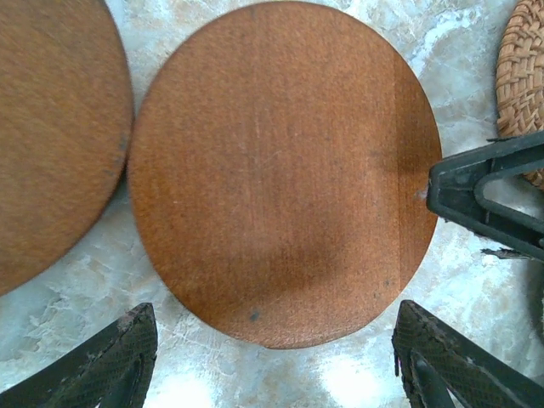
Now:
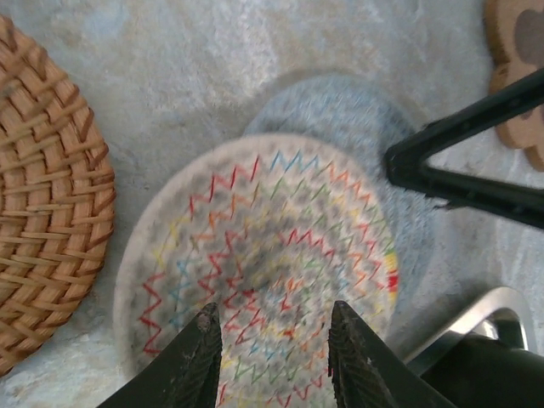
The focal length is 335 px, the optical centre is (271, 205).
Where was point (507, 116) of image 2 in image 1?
moved
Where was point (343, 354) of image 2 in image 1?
on the gripper
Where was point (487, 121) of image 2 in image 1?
moved
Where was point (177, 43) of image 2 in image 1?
out of view
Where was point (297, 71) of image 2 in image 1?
out of view
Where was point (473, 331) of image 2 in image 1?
out of view
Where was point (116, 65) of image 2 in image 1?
out of view
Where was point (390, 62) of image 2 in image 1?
out of view
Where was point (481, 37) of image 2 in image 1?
out of view
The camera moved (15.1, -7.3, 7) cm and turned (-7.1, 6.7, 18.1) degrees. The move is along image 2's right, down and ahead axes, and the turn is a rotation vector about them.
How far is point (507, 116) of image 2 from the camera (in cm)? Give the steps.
In image 1: it moved, so can't triangulate
Depth by eye ≈ 10.9 cm
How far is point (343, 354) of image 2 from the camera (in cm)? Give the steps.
In image 1: it moves with the camera, so can't triangulate
Depth by eye ≈ 7.7 cm
